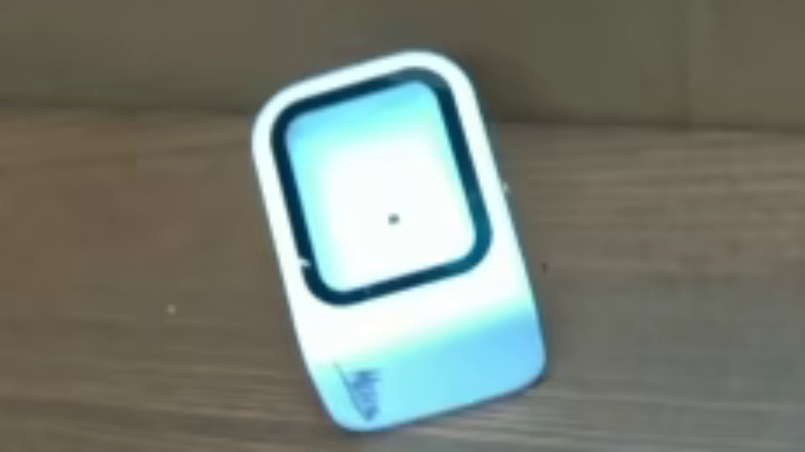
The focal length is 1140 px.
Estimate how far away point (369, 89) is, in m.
0.437
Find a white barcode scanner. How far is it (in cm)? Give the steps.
Location: (372, 152)
Edge pixels: (347, 66), (441, 411)
Apparent size = √((441 - 347)² + (411 - 66)²) = 358 px
Actual size ≈ 14.0 cm
Depth = focal length × actual size / apparent size = 1140 × 14.0 / 358 = 44.6 cm
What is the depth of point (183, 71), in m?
0.564
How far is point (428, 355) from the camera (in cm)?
43.2
